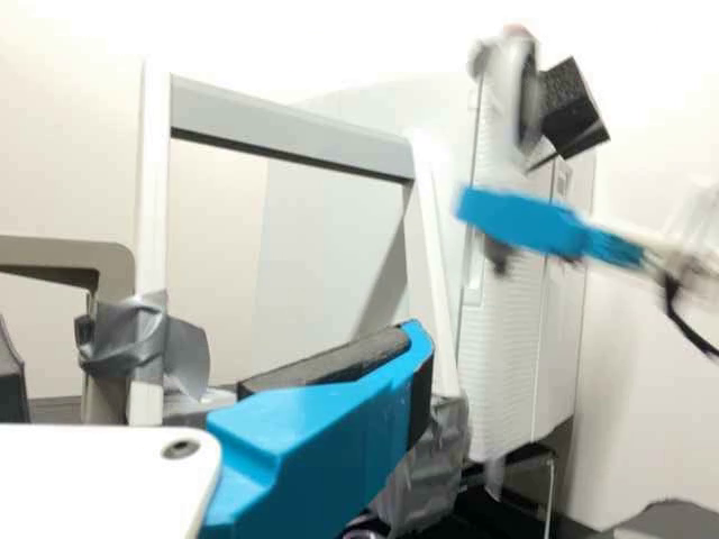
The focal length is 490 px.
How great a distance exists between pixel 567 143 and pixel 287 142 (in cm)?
29.4

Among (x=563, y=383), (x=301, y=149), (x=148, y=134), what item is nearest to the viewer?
(x=148, y=134)

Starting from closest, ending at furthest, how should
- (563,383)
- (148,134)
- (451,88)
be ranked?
(148,134) → (451,88) → (563,383)

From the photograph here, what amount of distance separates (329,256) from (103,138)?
47.0cm

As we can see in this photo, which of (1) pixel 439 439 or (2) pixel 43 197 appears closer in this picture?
(1) pixel 439 439

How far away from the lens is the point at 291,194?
0.726 m

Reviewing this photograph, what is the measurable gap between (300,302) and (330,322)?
6.7cm

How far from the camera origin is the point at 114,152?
839 millimetres

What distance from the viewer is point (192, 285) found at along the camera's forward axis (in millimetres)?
918

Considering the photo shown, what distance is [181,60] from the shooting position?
896 mm

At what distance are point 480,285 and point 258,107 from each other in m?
0.287

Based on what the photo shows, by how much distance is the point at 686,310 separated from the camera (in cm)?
67.9

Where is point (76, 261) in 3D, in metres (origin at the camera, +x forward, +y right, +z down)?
(0.329, -0.188, -0.006)

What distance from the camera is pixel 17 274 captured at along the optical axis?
1.052 feet

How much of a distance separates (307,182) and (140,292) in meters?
0.391

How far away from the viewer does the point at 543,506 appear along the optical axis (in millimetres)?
714

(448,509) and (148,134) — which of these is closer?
(148,134)

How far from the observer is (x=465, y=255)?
1.750ft

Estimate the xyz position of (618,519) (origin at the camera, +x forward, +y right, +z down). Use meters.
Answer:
(0.721, 0.376, 0.364)

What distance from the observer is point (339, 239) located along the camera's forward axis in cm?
65.1

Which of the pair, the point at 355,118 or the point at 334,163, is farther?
the point at 355,118

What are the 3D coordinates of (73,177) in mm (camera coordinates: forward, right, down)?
(808, -466, -151)

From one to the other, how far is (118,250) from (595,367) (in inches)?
27.13
